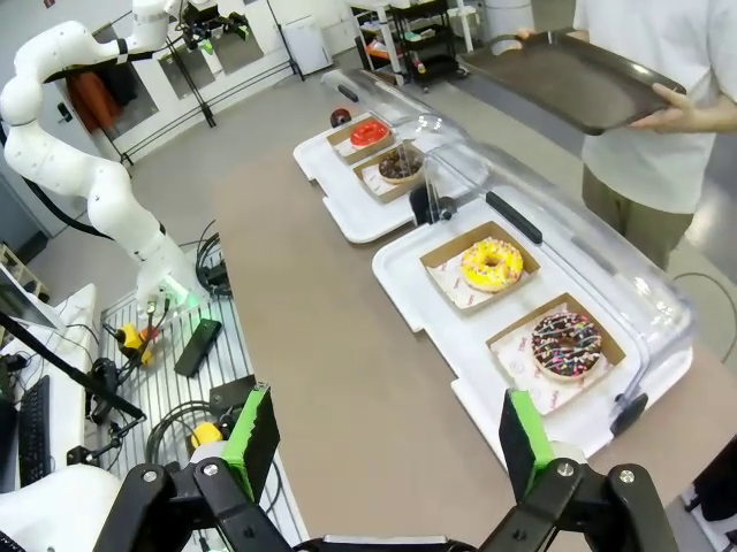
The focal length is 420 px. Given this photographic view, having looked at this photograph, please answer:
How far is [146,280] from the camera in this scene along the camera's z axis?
3.140 feet

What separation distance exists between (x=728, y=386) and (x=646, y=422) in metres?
0.145

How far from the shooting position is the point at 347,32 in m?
3.897

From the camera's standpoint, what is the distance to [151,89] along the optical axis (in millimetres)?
3418

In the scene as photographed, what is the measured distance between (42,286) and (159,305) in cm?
281.9

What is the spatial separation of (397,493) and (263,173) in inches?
33.74

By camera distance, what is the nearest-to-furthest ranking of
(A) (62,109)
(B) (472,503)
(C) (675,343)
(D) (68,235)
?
(C) (675,343) → (B) (472,503) → (A) (62,109) → (D) (68,235)

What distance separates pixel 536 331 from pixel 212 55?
4194 mm

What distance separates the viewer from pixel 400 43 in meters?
2.933

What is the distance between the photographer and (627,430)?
0.433 m

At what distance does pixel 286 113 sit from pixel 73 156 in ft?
9.560

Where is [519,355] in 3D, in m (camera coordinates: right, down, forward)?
(0.198, 0.096, 0.539)

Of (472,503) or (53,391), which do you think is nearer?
(472,503)

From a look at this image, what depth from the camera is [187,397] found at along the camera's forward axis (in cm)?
83.3

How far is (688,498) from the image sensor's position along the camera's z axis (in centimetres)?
58.2

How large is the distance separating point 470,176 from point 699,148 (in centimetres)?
48.9

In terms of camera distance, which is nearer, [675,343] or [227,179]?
[675,343]

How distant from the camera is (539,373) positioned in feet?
1.688

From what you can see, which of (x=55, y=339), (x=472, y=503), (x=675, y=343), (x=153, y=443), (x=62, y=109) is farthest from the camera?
(x=62, y=109)

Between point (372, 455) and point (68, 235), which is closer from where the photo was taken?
point (372, 455)

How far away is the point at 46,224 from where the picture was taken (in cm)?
350.5

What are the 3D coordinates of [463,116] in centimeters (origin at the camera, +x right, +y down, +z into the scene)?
(59.9, -113.3, 261.4)

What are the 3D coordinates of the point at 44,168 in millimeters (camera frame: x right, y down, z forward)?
(-691, -245, 656)
